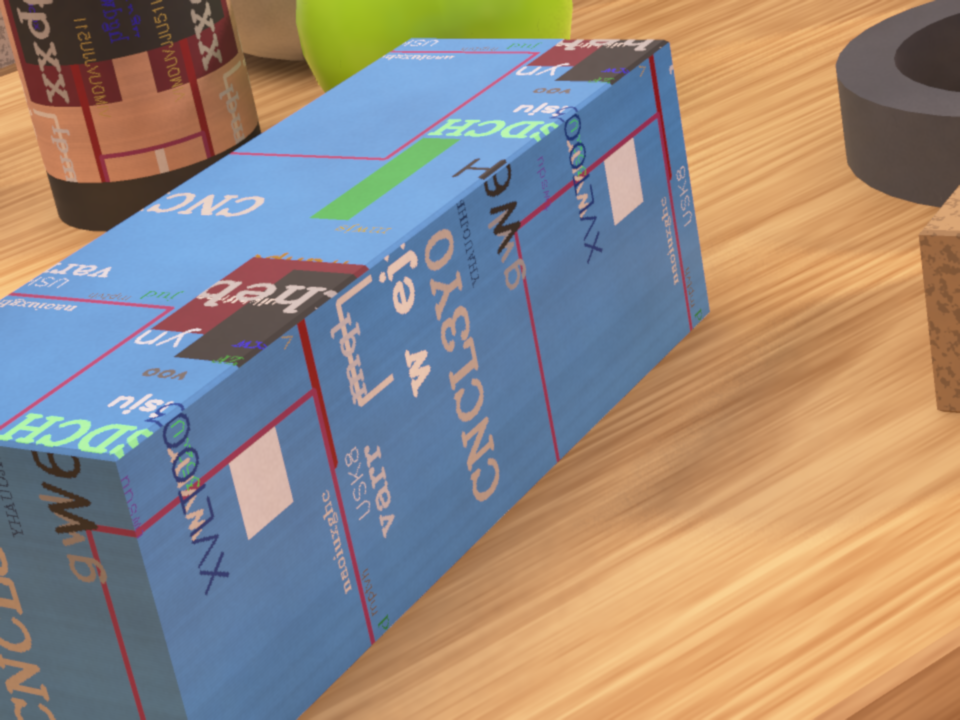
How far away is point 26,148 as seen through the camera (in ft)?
2.362

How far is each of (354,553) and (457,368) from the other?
4.4 centimetres

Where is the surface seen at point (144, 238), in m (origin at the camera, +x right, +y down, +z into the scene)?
(-0.064, -0.023, 0.429)

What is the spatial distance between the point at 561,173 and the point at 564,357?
3.7 centimetres

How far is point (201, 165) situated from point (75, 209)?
4.0cm

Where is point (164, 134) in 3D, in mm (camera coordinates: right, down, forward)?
(-87, -62, 622)

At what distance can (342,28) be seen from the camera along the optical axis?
0.617 metres

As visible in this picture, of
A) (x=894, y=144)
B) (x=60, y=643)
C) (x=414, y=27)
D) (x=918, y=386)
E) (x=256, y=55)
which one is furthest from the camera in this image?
(x=256, y=55)

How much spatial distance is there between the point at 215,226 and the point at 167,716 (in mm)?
104

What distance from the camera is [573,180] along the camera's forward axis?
1.490 feet

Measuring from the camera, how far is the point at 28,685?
382mm

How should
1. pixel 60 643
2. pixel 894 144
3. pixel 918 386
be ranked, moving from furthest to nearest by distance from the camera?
pixel 894 144 → pixel 918 386 → pixel 60 643

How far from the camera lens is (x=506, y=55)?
1.619ft

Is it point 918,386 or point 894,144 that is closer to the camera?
point 918,386

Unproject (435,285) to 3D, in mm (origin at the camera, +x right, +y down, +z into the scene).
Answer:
(-8, -14, 415)

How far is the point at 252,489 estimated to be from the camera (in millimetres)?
373

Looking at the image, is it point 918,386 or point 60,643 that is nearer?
point 60,643

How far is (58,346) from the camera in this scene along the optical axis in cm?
38.8

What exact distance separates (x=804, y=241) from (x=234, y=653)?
0.717ft

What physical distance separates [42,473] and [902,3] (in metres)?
0.413

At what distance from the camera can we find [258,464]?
14.73 inches

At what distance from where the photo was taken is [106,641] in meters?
0.366
